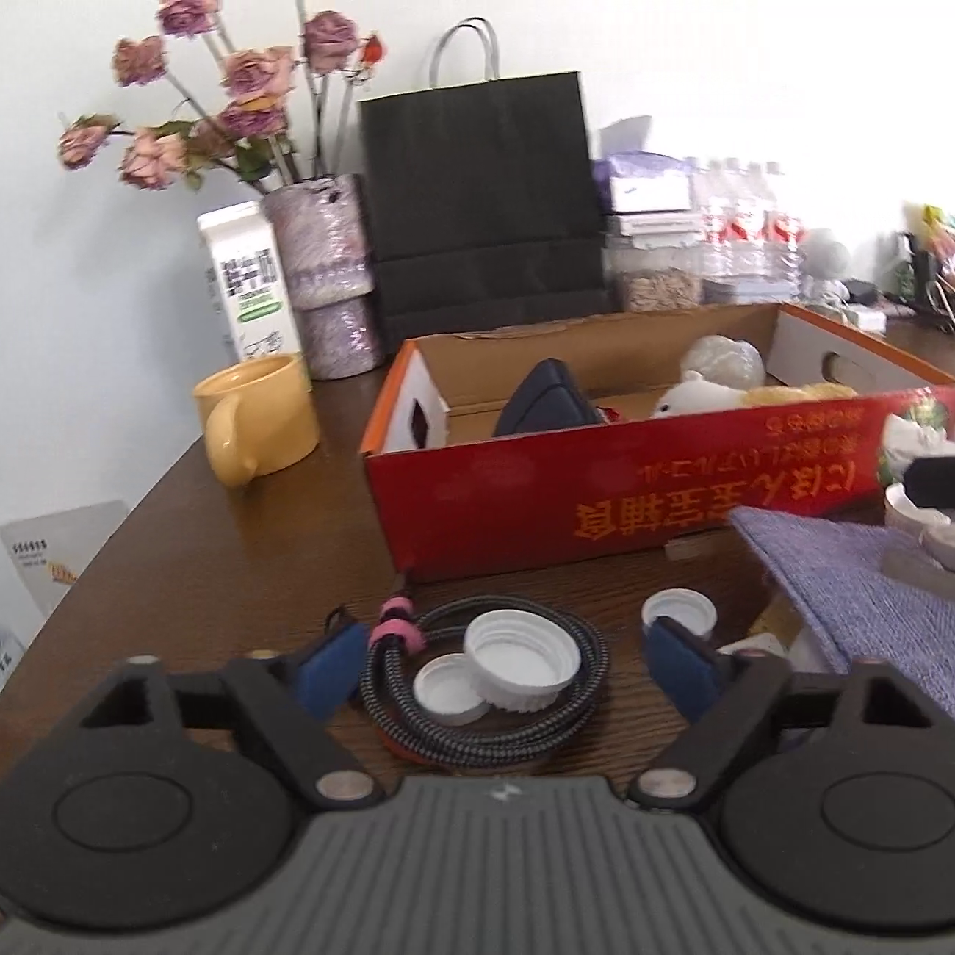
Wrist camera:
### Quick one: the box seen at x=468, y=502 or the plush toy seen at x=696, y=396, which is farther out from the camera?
the plush toy

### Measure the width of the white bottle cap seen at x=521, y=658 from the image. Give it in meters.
0.041 meters

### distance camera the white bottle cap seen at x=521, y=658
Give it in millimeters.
194 millimeters

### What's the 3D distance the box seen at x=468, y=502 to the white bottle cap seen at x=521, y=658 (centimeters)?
7.5 centimeters

